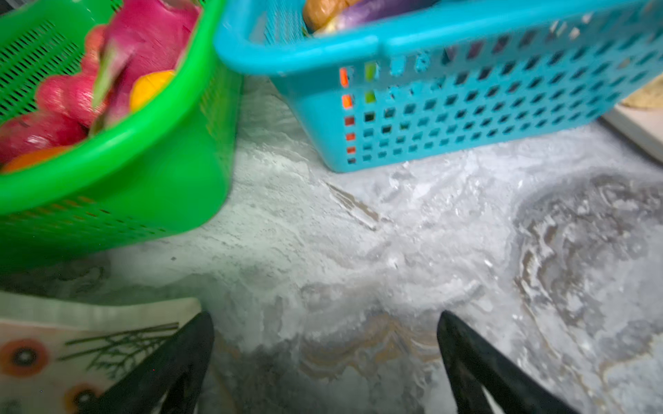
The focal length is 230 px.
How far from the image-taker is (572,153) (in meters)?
0.160

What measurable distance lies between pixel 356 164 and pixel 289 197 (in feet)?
0.183

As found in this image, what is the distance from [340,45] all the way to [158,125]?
0.252 feet

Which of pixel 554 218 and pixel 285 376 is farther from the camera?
pixel 554 218

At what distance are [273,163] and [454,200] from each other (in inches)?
5.56

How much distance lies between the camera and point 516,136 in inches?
6.50

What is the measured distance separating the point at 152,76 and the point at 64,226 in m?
0.110

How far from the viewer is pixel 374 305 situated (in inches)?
5.03

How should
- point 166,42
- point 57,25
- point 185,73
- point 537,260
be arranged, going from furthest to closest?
1. point 57,25
2. point 166,42
3. point 537,260
4. point 185,73

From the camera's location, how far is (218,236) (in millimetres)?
169

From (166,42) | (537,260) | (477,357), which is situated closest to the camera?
(477,357)

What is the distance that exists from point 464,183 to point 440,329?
0.334 ft

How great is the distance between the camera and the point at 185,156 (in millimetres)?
121

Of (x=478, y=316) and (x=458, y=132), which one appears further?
(x=458, y=132)

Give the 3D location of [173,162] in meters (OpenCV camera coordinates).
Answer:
(-0.076, -0.015, 0.116)

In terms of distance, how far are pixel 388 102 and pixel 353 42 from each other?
4.5cm

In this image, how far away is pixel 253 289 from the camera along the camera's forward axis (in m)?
0.144

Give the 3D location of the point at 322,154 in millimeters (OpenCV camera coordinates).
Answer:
(-2, -25, 158)

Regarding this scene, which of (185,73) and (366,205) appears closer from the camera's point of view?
(185,73)

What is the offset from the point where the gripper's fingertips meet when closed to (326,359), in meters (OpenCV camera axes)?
(0.001, 0.028, 0.024)

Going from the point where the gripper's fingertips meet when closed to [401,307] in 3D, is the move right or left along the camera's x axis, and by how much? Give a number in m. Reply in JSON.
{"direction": "right", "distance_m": 0.042}

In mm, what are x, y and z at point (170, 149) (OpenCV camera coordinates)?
(-73, -20, 109)

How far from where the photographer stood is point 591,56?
10.6 cm

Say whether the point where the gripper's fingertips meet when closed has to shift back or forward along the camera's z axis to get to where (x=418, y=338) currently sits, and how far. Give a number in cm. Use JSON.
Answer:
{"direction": "forward", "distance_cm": 2.2}

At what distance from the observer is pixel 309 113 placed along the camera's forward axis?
0.381 feet

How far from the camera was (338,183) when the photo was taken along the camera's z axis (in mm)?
179

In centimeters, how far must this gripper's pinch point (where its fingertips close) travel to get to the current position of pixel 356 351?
3.8
